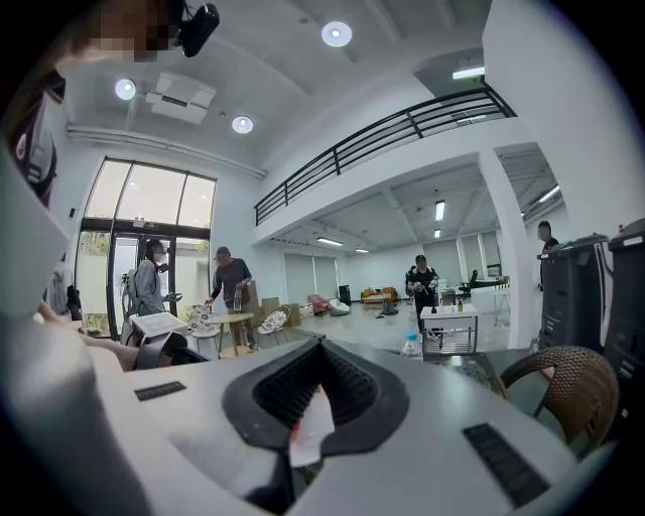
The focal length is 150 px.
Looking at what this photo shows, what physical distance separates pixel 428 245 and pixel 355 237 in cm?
305.5

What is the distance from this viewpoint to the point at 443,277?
484.3 centimetres

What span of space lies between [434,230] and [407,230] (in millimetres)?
1008

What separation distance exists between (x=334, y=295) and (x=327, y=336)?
3.13 m

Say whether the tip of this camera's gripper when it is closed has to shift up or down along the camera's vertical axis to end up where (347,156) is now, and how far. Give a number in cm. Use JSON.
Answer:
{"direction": "up", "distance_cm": 191.7}

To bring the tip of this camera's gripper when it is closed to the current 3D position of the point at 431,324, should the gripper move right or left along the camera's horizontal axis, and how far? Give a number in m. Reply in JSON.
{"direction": "right", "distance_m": 1.248}

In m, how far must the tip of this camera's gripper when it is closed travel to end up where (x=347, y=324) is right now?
4.28

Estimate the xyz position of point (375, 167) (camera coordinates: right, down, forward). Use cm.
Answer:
(71.6, -133.6, 186.7)

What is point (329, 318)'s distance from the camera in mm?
4728

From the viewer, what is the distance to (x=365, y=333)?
3.18 metres

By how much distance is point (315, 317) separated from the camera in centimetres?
502.5

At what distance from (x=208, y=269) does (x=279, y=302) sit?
87.46 inches

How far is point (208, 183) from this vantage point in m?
3.40

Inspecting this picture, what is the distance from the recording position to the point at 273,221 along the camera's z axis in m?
3.34

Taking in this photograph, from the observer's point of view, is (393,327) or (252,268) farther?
(252,268)

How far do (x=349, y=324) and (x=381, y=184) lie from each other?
3465mm

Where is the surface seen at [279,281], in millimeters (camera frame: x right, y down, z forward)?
(-1392, 577, 4640)

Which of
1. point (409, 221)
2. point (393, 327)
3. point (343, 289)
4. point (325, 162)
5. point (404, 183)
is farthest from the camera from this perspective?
point (343, 289)

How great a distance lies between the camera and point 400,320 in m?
3.56

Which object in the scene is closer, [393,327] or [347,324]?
[393,327]

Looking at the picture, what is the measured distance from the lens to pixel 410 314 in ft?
12.71

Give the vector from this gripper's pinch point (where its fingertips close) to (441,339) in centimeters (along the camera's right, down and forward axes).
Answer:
(142.5, 86.1, 134.7)

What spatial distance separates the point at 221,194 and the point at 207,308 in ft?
10.74

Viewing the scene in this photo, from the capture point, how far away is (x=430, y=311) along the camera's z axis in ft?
5.25

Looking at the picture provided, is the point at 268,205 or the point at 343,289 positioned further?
the point at 343,289

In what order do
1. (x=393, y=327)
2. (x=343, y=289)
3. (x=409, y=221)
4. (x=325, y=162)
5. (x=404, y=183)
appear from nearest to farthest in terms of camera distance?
(x=404, y=183), (x=325, y=162), (x=393, y=327), (x=409, y=221), (x=343, y=289)

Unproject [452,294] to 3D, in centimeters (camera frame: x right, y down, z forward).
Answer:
(297.8, 73.4, 290.5)
